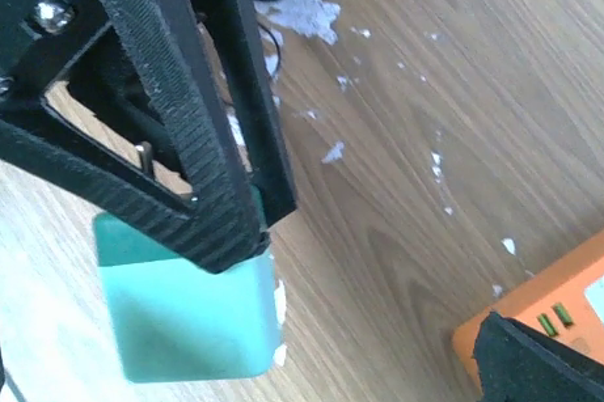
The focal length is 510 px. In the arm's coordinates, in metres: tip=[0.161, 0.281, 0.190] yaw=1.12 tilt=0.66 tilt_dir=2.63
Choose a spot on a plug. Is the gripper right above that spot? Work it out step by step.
Plug: pixel (188, 314)
Where the gripper would land: (232, 333)
Gap right in the image ≈ -0.011 m
Gap up in the image ≈ 0.005 m
Image right, in the arm's axes = (cos(yaw), sin(yaw)) = (cos(1.12), sin(1.12)) = (0.436, 0.900)
Image up, in the arm's axes = (-sin(yaw), cos(yaw)) = (-0.900, 0.436)
Move = gap right × image right + gap up × image up = -0.011 × (0.436, 0.900) + 0.005 × (-0.900, 0.436) = (-0.009, -0.008) m
New position = tip + move = (0.161, 0.281) + (-0.009, -0.008) = (0.152, 0.273) m
Distance to move = √((-0.009)² + (-0.008)²) = 0.012 m
Lined up (within 0.02 m)? 0.012 < 0.02, so yes
